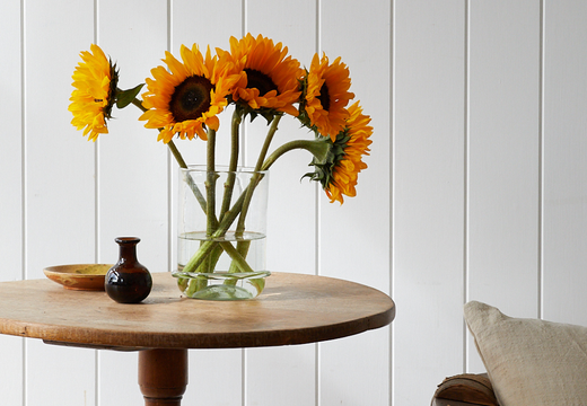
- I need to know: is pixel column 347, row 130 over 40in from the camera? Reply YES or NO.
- YES
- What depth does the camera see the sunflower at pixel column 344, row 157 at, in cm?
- approx. 164.0cm
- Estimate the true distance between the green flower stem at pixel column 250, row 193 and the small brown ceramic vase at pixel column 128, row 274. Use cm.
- approx. 25.1cm
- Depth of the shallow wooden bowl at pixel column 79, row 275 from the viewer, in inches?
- approx. 67.4in
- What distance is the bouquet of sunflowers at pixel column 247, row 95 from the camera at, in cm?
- approx. 151.6cm
